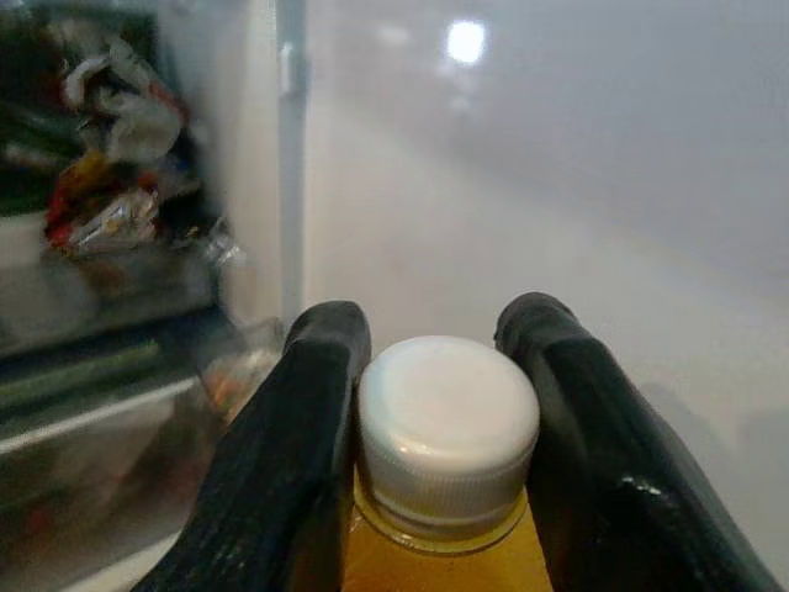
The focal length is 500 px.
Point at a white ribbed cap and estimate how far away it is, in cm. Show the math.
Location: (448, 407)
Edges: (448, 337), (448, 539)
Size in pixels = 539 − 337 = 202 px
Real size ≈ 3.0 cm
Distance from the camera = focal length × real size ÷ size in pixels = 500 × 3.0 ÷ 202 = 7.4 cm
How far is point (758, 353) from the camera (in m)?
0.179
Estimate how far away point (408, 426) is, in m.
0.067
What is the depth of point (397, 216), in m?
0.340
